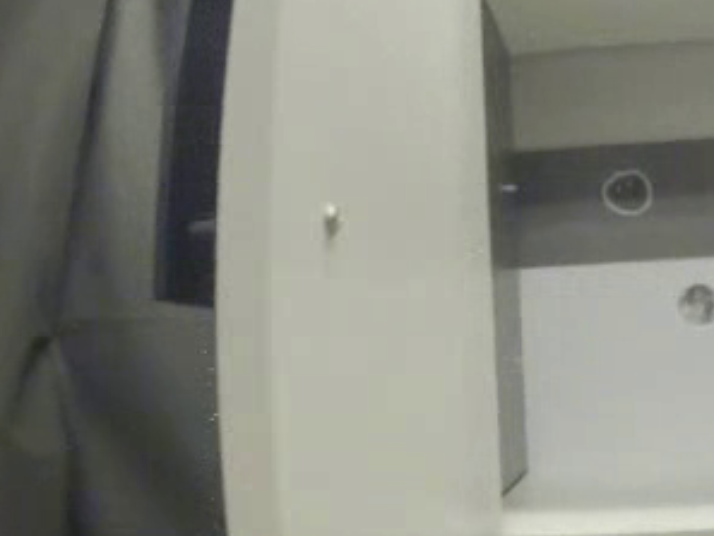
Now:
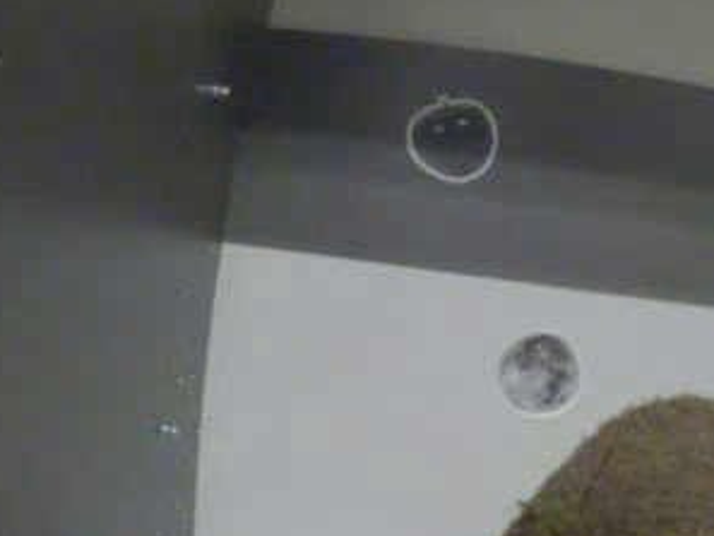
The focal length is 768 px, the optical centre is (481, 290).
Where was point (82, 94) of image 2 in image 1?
hidden
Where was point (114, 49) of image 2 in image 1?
hidden
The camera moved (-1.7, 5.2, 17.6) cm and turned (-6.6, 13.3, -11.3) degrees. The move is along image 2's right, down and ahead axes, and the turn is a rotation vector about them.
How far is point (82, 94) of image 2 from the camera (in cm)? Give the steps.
Match in image 1: hidden, so can't triangulate
Depth ~ 19.0 cm
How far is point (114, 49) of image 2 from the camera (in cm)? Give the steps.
Match in image 1: hidden, so can't triangulate
Depth ~ 20.2 cm
